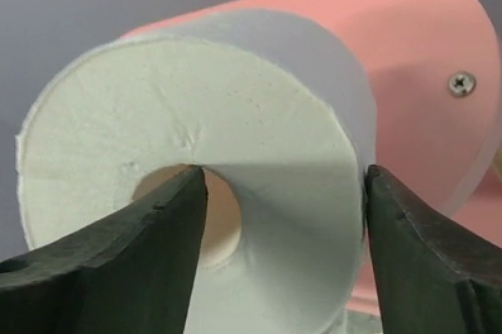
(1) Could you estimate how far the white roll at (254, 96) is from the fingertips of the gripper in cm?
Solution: 3.6
